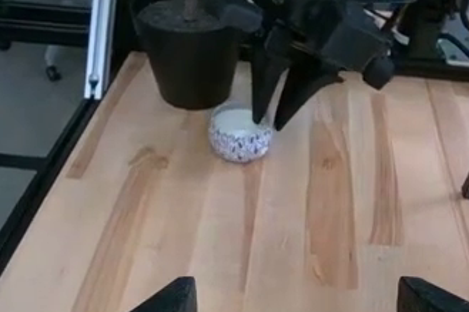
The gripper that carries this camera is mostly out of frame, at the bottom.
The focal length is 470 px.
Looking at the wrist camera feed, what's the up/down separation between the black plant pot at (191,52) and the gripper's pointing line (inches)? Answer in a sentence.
Looking through the wrist camera, the vertical separation between the gripper's forward line and the black plant pot at (191,52) is 2.1 in up.

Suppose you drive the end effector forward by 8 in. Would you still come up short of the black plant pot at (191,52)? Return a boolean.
True

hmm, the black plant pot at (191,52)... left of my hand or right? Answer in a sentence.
With respect to the fingers, the black plant pot at (191,52) is located on the left.

